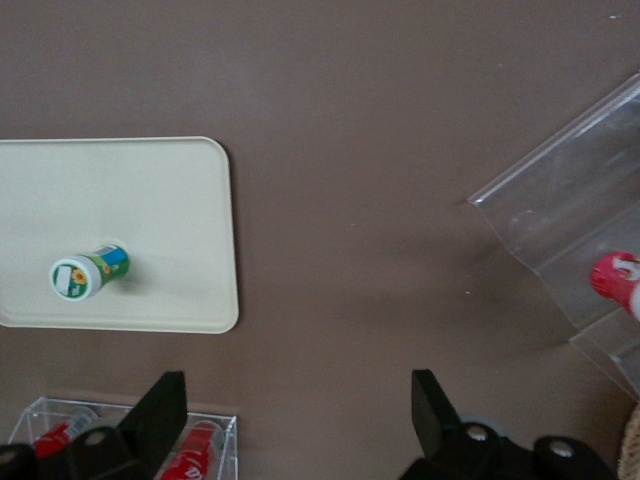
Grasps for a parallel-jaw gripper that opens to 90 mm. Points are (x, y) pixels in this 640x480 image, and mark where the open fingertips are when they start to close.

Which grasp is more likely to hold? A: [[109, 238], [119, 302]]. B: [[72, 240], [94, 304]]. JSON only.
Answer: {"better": "B", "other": "slips"}

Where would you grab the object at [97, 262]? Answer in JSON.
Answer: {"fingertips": [[71, 246], [101, 299]]}

